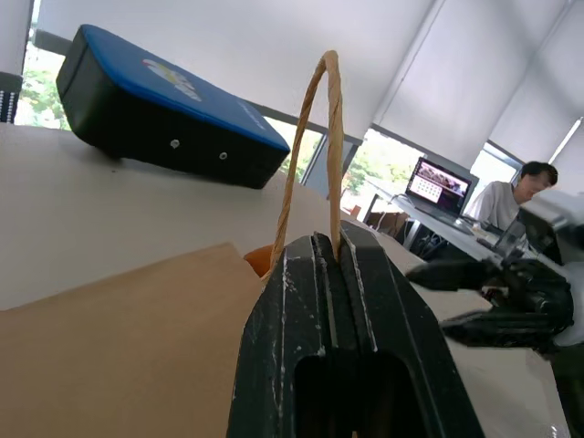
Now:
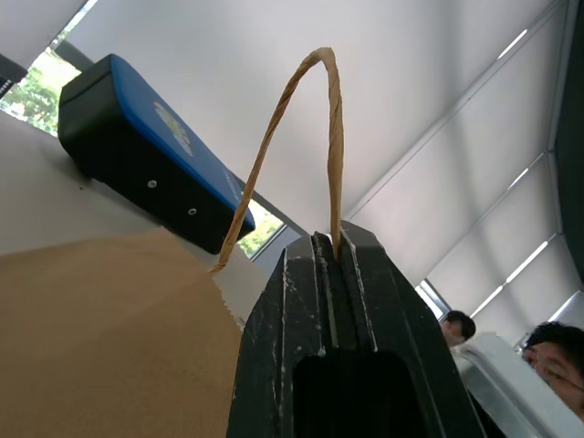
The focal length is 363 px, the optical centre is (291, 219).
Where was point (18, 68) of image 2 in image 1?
[10, 77]
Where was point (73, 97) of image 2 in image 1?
[67, 85]
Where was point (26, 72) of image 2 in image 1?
[20, 78]
